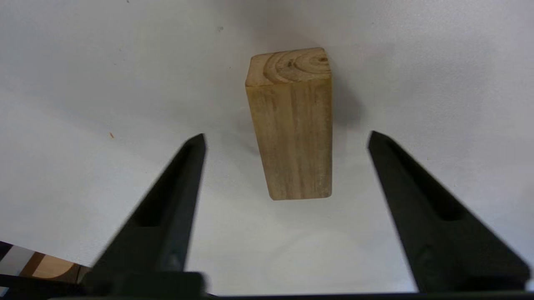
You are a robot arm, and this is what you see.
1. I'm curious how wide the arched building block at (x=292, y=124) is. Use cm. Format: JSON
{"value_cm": 2.9}
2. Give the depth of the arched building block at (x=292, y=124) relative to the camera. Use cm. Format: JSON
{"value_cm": 10.0}
